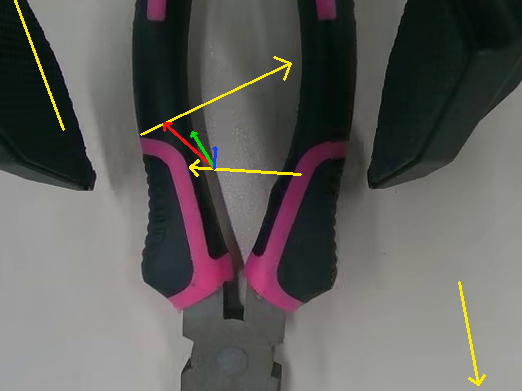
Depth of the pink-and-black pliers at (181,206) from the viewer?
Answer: ~3.9in
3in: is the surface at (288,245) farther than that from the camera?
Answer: Yes
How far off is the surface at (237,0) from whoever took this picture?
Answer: ~4.1in
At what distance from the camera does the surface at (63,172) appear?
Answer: ~3.4in
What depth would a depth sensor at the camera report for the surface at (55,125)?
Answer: ~3.3in
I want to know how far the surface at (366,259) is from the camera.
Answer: ~4.2in
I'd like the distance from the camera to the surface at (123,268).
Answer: ~4.5in
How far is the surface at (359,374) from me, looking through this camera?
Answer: ~4.4in
